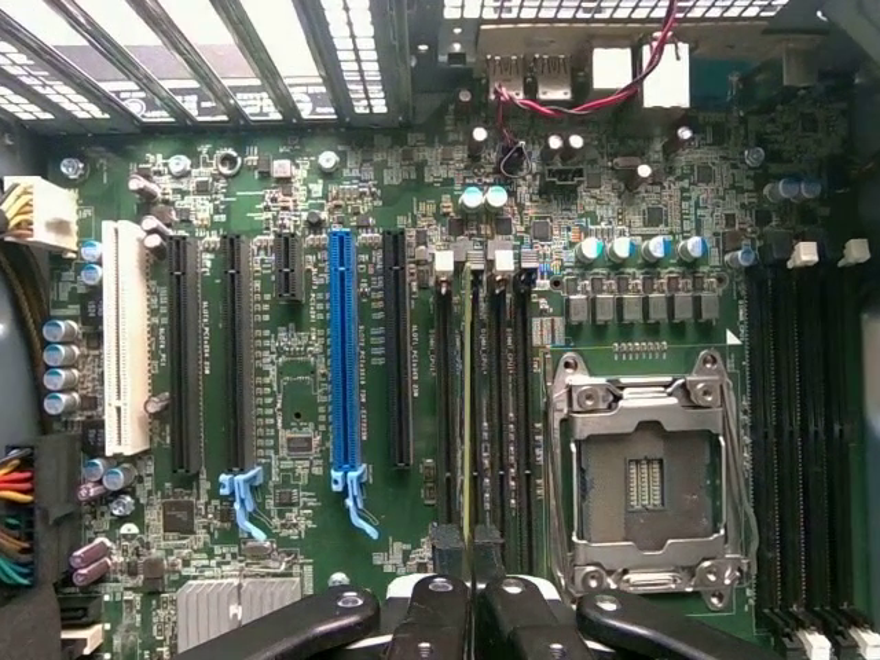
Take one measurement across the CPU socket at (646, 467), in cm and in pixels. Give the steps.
Real span ≈ 8.4 cm
Opposite edges: (645, 377), (648, 592)
Span in the image = √((648 - 645)² + (592 - 377)²) = 215 px
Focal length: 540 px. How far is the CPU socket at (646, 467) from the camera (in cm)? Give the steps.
Depth = focal length · real span / span in the image = 540 · 8.4 / 215 = 21.1 cm
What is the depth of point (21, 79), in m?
0.17
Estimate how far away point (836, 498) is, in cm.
21.5
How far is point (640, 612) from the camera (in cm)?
8.6
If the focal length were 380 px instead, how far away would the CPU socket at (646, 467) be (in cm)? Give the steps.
Depth = focal length · real span / span in the image = 380 · 8.4 / 215 = 14.8 cm
